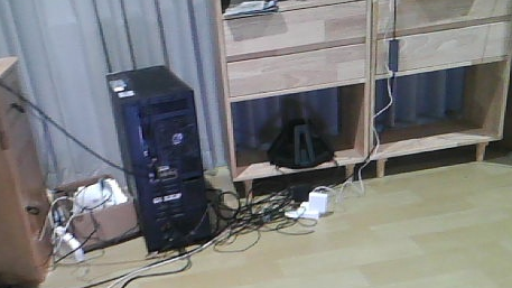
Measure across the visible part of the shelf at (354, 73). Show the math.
Actual size ≈ 119.5 cm
Edges: (223, 79), (509, 67)
Size in the image = √((509 - 223)² + (79 - 67)²) = 286 px
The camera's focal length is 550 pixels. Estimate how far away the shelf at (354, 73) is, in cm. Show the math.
Depth = focal length × actual size / size in the image = 550 × 119.5 / 286 = 229.8 cm
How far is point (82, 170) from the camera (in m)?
2.626
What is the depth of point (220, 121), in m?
2.638
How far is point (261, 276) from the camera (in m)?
1.853
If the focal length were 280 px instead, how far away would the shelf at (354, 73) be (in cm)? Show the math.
Depth = focal length × actual size / size in the image = 280 × 119.5 / 286 = 117.0 cm
